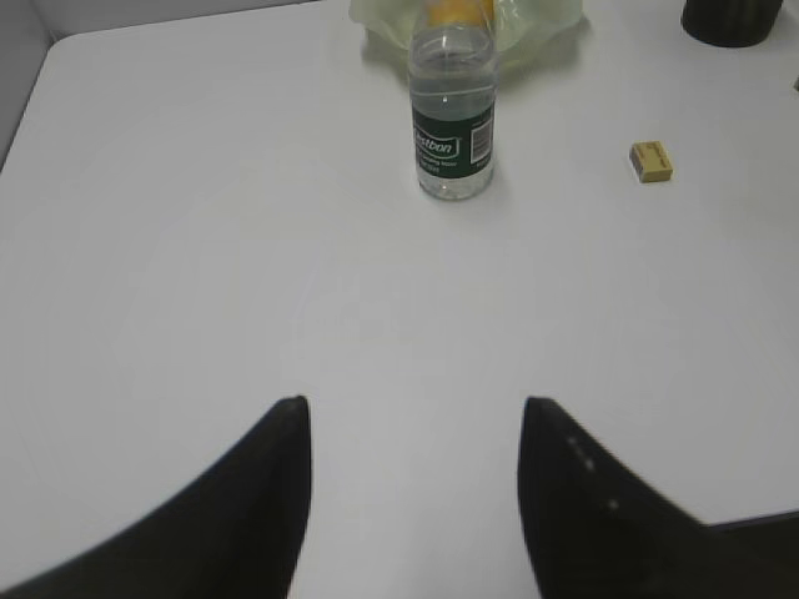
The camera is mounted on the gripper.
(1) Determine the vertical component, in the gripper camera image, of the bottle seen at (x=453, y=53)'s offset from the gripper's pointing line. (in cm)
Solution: The bottle seen at (x=453, y=53) is 6.8 centimetres up.
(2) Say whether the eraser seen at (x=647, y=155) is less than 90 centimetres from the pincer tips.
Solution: Yes.
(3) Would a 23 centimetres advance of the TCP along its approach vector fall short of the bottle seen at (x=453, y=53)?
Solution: Yes.
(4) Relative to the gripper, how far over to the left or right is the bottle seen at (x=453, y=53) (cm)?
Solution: For the bottle seen at (x=453, y=53): 2.9 centimetres to the right.
